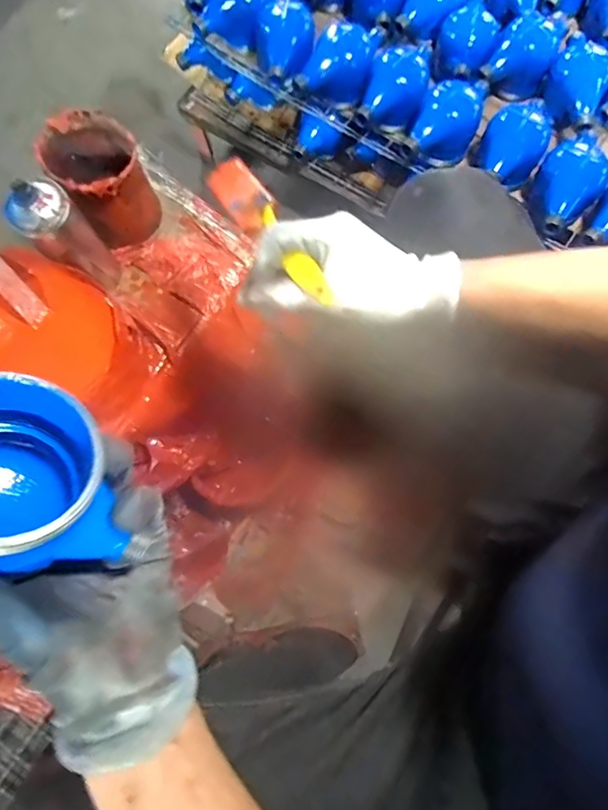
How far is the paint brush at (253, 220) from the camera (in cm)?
40.8
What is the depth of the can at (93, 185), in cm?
64.7
